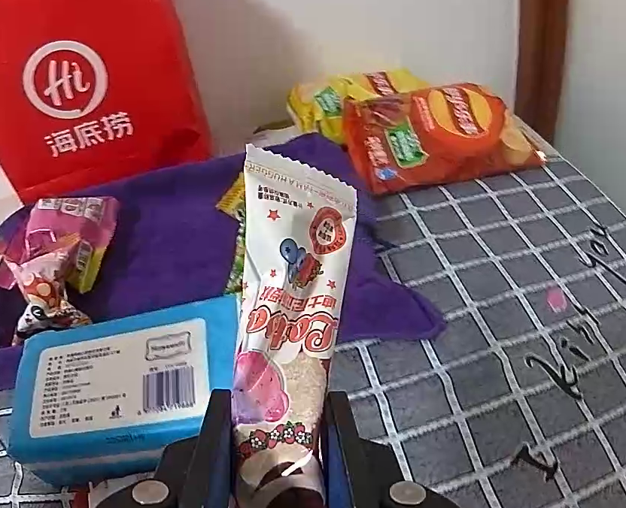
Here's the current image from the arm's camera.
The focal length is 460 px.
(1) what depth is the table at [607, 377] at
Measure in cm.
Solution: 26.3 cm.
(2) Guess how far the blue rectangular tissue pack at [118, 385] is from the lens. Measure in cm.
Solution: 23.5 cm.
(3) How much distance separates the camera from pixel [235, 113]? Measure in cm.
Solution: 56.7 cm.
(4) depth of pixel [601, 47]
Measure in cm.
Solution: 47.2 cm.
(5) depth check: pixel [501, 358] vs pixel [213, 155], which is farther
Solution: Pixel [213, 155].
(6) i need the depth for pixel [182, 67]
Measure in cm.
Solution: 40.8 cm.
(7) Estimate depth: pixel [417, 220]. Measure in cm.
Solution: 39.6 cm.
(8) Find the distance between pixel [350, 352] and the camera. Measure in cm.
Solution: 30.7 cm.
